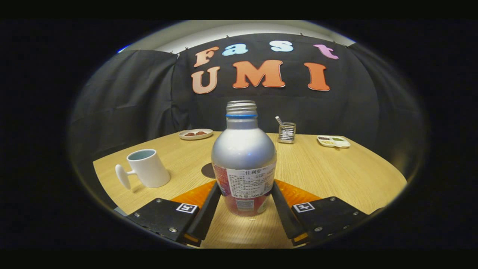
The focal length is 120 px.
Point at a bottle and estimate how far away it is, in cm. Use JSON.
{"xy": [244, 153], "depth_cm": 9.9}
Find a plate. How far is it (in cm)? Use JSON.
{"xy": [189, 137], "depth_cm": 63.2}
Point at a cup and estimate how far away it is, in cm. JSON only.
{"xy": [146, 165], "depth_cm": 18.3}
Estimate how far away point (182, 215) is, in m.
0.063
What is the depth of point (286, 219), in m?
0.074
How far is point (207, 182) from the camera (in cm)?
25.0
